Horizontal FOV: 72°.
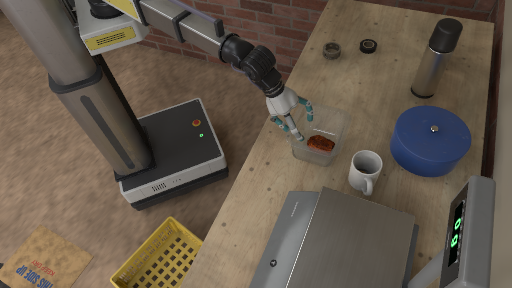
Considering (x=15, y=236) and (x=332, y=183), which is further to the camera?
(x=15, y=236)

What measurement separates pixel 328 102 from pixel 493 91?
1.909 feet

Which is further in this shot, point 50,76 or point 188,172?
point 188,172

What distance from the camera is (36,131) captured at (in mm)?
2457

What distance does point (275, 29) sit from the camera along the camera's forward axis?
2.217m

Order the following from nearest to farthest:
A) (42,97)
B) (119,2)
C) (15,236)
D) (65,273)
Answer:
(119,2) < (65,273) < (15,236) < (42,97)

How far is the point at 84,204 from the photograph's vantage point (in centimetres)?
208.9

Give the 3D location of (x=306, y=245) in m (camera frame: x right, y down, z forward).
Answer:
(0.117, 0.235, 0.822)

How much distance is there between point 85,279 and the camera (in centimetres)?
183.1

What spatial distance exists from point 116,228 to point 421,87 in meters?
1.688

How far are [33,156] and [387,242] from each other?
232.9 centimetres

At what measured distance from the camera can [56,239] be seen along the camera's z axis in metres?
1.968

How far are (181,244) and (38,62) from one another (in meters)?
2.088

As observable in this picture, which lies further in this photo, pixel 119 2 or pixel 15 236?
pixel 15 236

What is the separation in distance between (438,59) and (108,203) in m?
1.841

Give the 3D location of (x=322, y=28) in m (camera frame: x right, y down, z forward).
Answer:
(0.269, -0.467, 1.438)

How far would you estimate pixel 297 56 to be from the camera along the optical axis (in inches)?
91.24

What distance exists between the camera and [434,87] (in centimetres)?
113.9

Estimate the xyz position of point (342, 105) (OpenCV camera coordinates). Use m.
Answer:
(0.290, -0.129, 1.194)

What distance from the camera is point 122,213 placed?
2035 mm

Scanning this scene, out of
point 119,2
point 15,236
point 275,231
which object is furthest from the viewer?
point 15,236

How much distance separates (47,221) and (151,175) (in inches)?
28.69

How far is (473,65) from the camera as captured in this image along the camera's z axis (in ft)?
4.105
